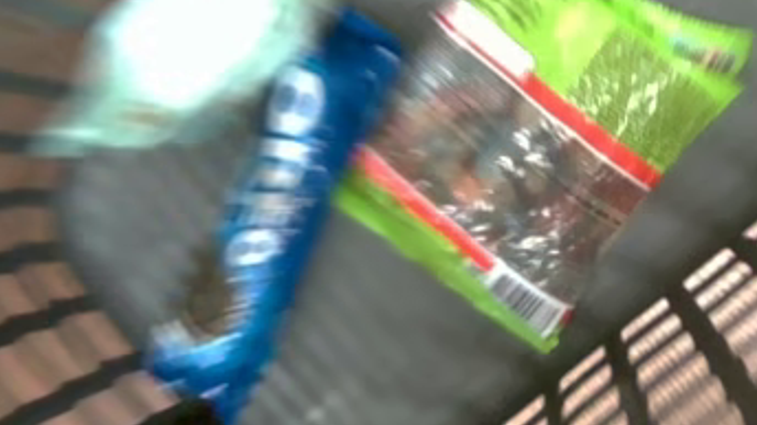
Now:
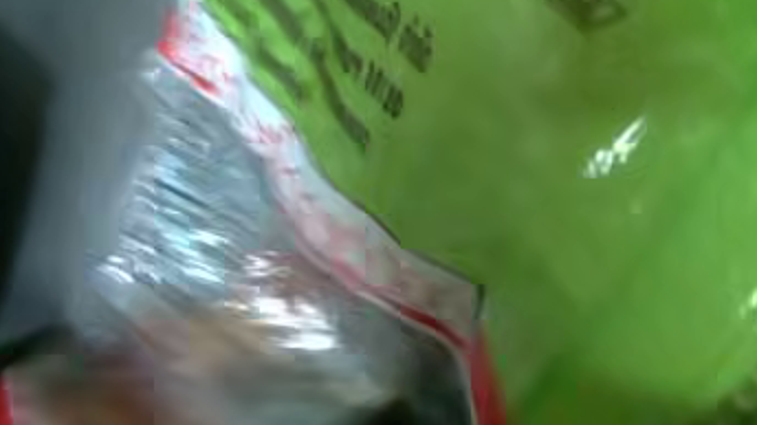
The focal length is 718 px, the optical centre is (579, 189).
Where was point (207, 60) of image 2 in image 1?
[471, 31]
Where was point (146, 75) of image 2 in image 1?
[445, 37]
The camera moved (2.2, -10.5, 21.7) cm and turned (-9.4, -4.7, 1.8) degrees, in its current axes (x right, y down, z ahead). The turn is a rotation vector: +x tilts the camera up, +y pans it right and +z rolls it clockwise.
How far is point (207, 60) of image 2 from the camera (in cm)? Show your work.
In image 1: (471, 31)
Lens distortion: small
With the camera's turn undone = (471, 31) rotated by (9.4, 4.7, -1.8) degrees = (520, -93)
Shift in x = 520 − 207 = 313 px
Pixels from centre = 520 − 579 = -59 px
Depth = (focal length × move right − pixels from centre × move ahead) / shift = (718 × 2.2 − (-59) × 21.7) / 313 = (1579.6 − (-1280.3)) / 313 = 2859.9 / 313 = 9.1 cm
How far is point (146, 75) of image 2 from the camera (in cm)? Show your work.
In image 1: (445, 37)
Lens distortion: small
With the camera's turn undone = (445, 37) rotated by (9.4, 4.7, -1.8) degrees = (493, -85)
Shift in x = 493 − 146 = 347 px
Pixels from centre = 493 − 579 = -86 px
Depth = (focal length × move right − pixels from centre × move ahead) / shift = (718 × 2.2 − (-86) × 21.7) / 347 = (1579.6 − (-1866.2)) / 347 = 3445.8 / 347 = 9.9 cm
